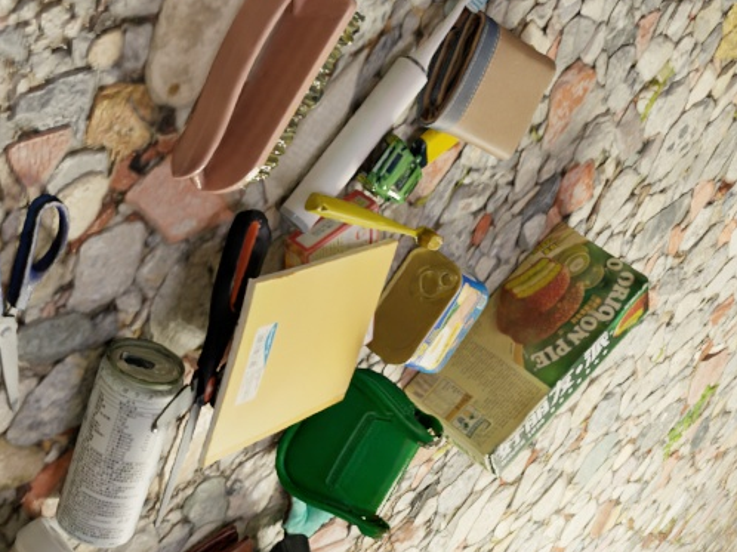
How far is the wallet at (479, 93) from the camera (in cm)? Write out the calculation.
Edge pixels: (512, 33), (457, 139)
Physical span across the view: about 9.1 cm
Span in the image = sqrt((512 - 457)^2 + (139 - 33)^2) = 119 px
Focal length: about 1360 px
Distance = focal length * physical span / span in the image = 1360 * 9.1 / 119 = 104.0 cm
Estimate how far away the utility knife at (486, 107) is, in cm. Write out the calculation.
Edge pixels: (525, 42), (460, 142)
Physical span across the view: about 9.3 cm
Span in the image = sqrt((525 - 460)^2 + (142 - 42)^2) = 119 px
Distance = focal length * physical span / span in the image = 1360 * 9.3 / 119 = 106.3 cm
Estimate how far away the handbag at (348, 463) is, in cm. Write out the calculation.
Edge pixels: (387, 378), (309, 515)
Physical span across the view: about 13.5 cm
Span in the image = sqrt((387 - 309)^2 + (515 - 378)^2) = 158 px
Distance = focal length * physical span / span in the image = 1360 * 13.5 / 158 = 116.2 cm
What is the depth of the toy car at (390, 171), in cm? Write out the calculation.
Edge pixels: (415, 138), (374, 199)
Physical span across the view: about 5.4 cm
Span in the image = sqrt((415 - 374)^2 + (199 - 138)^2) = 73 px
Distance = focal length * physical span / span in the image = 1360 * 5.4 / 73 = 100.6 cm
